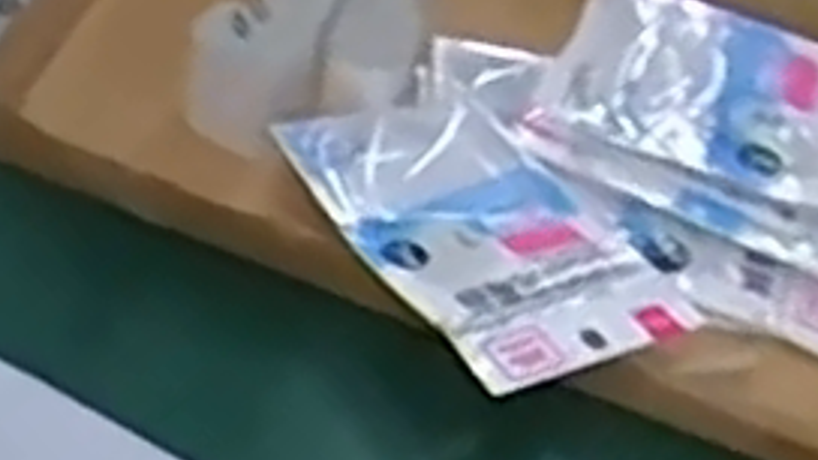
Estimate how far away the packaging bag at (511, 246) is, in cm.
64.9
